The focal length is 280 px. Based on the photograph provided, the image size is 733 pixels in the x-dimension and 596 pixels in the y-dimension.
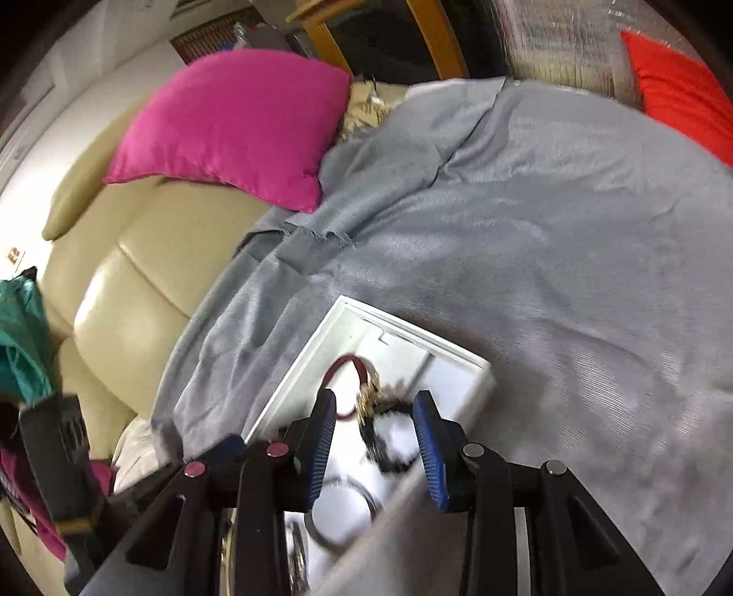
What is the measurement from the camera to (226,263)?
38.5cm

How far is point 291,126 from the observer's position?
334 millimetres

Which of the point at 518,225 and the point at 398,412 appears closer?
the point at 398,412

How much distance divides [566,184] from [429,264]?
234 millimetres

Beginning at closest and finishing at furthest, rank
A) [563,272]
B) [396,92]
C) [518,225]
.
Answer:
[563,272], [518,225], [396,92]

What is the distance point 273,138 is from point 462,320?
1.154 feet

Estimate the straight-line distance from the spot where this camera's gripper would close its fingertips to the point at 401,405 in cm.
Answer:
7.2

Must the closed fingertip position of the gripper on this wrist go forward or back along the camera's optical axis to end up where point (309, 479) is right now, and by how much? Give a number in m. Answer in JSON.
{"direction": "back", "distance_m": 0.059}

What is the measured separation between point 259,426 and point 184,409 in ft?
0.67

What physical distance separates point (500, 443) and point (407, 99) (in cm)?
51.2

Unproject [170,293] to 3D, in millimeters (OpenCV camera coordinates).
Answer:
(-310, -46, 352)

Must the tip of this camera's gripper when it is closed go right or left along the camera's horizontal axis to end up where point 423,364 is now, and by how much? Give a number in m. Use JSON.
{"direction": "right", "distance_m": 0.037}

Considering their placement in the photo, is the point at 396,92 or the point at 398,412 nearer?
the point at 398,412

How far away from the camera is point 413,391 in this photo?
19.8 cm

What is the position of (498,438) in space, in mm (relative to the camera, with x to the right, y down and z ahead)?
(86, 78, 165)

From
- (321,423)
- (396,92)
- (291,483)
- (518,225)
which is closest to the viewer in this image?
(291,483)

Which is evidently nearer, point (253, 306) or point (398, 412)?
point (398, 412)

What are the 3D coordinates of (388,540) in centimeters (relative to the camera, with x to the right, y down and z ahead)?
(1.2, 15.5, 15.6)

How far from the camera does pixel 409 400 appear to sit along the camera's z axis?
19.5 cm

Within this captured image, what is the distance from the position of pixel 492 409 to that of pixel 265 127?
0.44 meters

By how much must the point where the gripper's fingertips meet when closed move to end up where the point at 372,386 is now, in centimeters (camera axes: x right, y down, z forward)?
(0.0, 1.1, 7.9)

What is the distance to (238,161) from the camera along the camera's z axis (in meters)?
0.30

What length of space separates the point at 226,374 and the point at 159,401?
0.16 meters

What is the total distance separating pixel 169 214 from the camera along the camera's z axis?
13.65 inches

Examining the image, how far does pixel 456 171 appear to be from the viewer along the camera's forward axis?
0.35m

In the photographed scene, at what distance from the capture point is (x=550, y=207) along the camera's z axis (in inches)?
10.19

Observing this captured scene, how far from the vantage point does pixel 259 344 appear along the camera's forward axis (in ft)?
1.09
